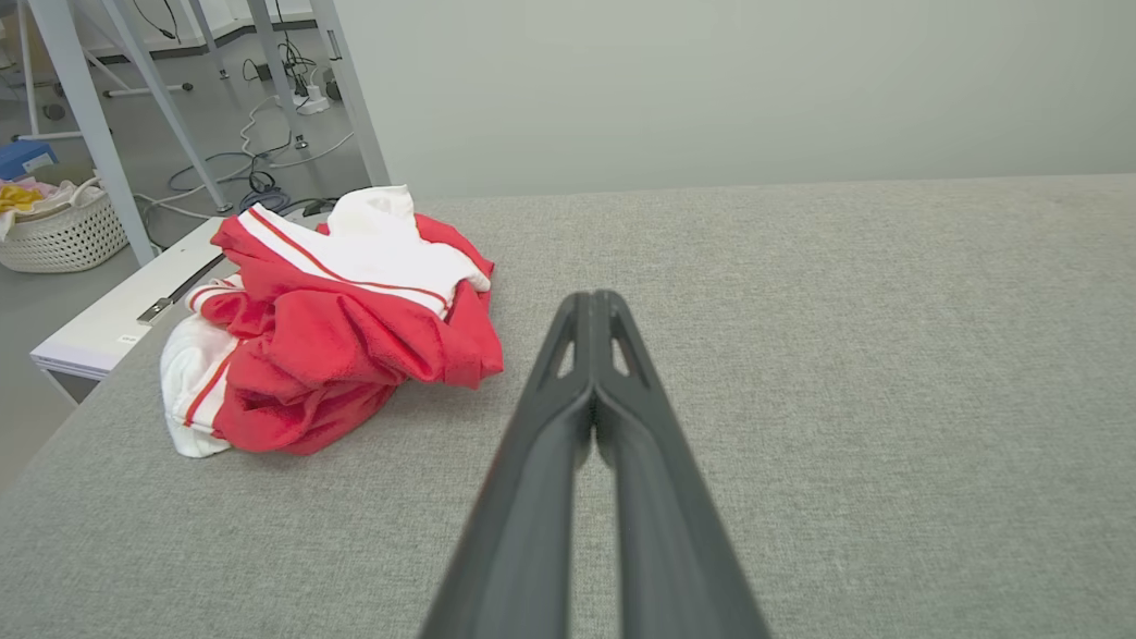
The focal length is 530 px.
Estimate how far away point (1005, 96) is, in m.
0.602
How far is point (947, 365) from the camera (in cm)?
26.8
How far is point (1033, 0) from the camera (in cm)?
53.9
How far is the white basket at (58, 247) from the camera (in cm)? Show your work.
Real size: about 12.9 cm
Endpoints: (40, 214), (71, 271)
Apparent size = sqrt((71 - 40)^2 + (271 - 214)^2) = 65 px
Depth = focal length * real size / apparent size = 530 * 12.9 / 65 = 105.2 cm
